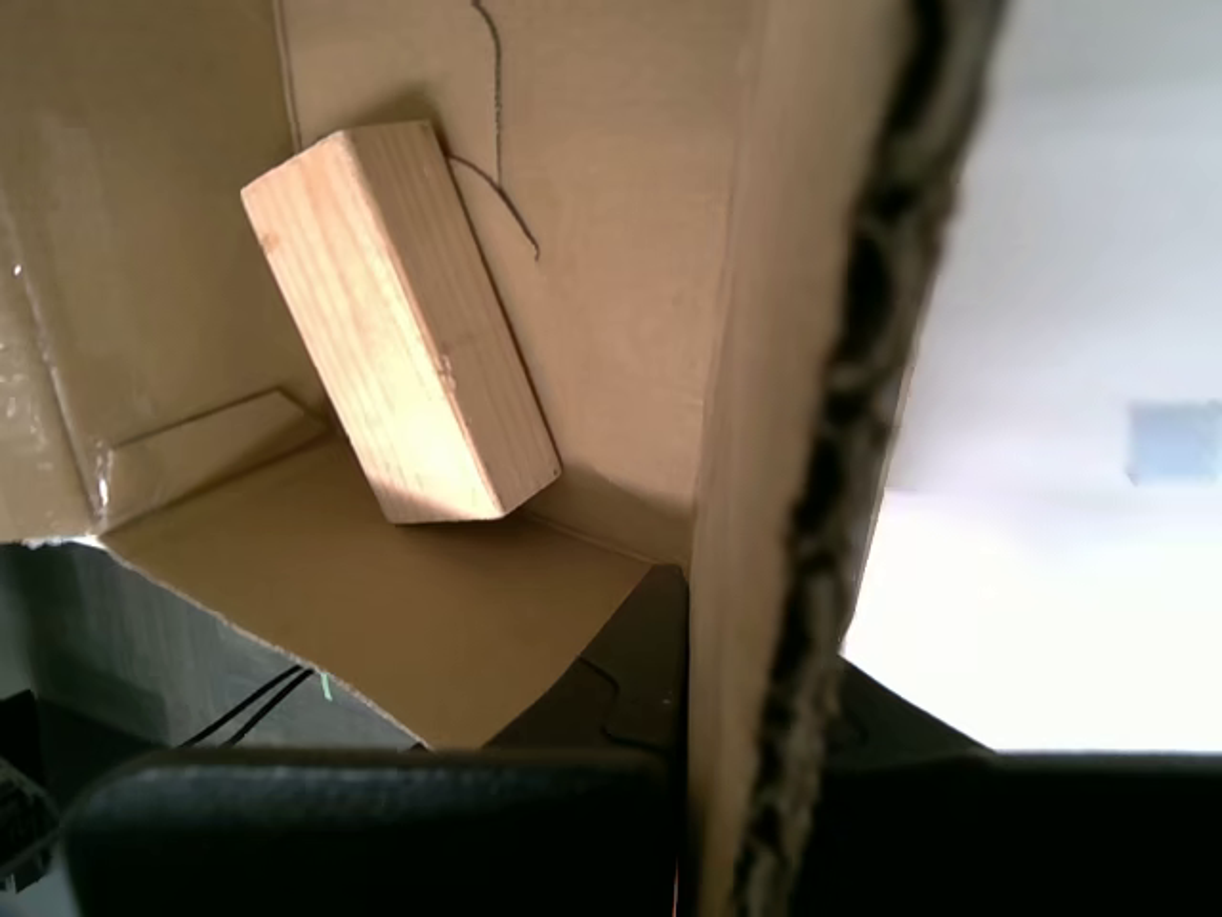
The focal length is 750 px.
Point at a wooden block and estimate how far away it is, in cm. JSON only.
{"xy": [363, 228], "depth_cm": 22.1}
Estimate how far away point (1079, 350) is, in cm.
18.0
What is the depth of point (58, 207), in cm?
22.0
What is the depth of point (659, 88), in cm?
20.3
